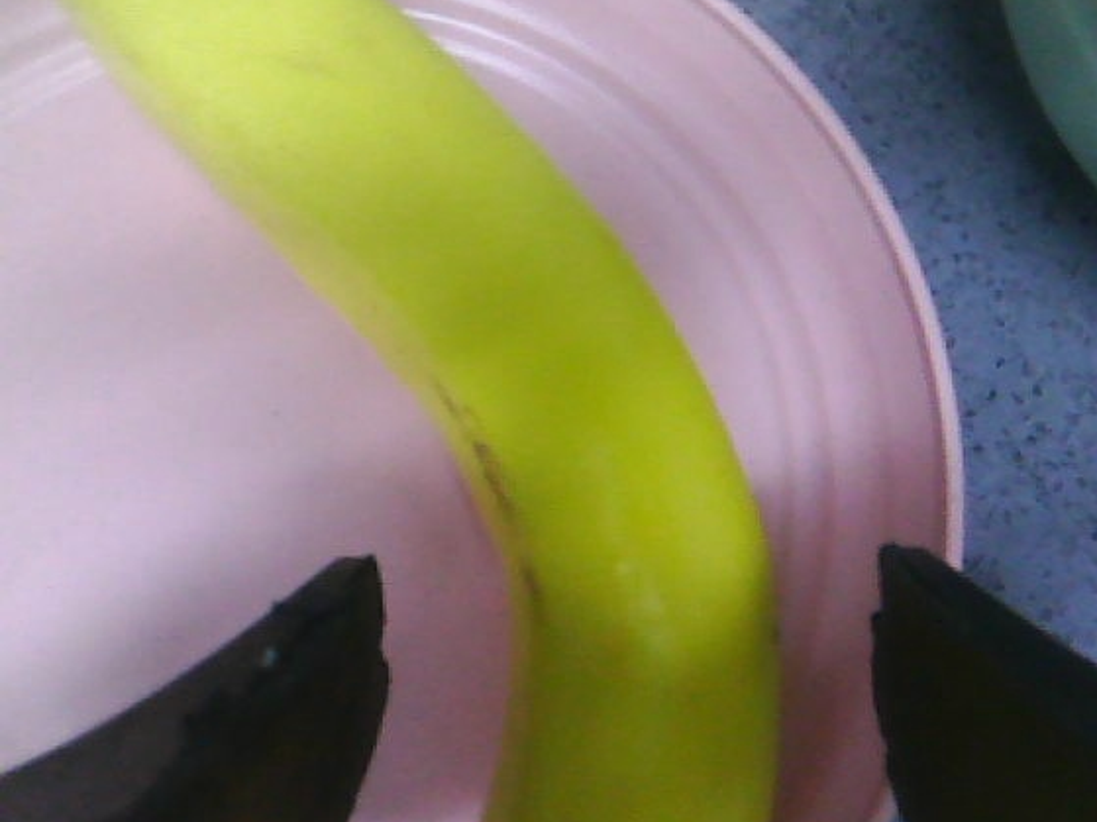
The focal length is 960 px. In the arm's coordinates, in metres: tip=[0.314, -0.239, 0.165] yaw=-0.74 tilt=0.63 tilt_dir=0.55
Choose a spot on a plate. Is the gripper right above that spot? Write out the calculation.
Plate: pixel (207, 440)
Spot straight below the gripper: (623, 667)
Offset right in the picture ≈ -0.058 m
Offset up in the picture ≈ 0.031 m
Picture right, in the arm's axes = (cos(yaw), sin(yaw)) = (cos(-0.74), sin(-0.74)) = (0.738, -0.674)
Picture up, in the arm's axes = (-sin(yaw), cos(yaw)) = (0.674, 0.738)
Move = offset right × picture right + offset up × picture up = -0.058 × (0.738, -0.674) + 0.031 × (0.674, 0.738) = (-0.022, 0.062) m
New position = tip + move = (0.314, -0.239) + (-0.022, 0.062) = (0.292, -0.177) m
Distance to move = √((-0.022)² + 0.062²) = 0.066 m
Lined up (within 0.02 m)? 0.066 ≥ 0.02, so no
